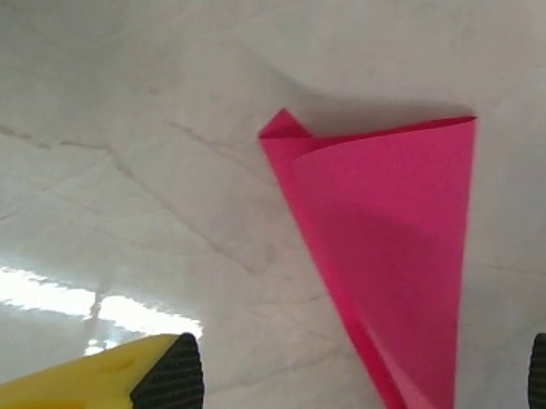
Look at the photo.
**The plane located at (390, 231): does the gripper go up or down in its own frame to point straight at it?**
Move the gripper down.

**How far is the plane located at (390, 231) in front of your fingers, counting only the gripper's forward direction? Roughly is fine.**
It's 0.10 metres.

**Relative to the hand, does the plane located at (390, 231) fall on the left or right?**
Hmm, right.

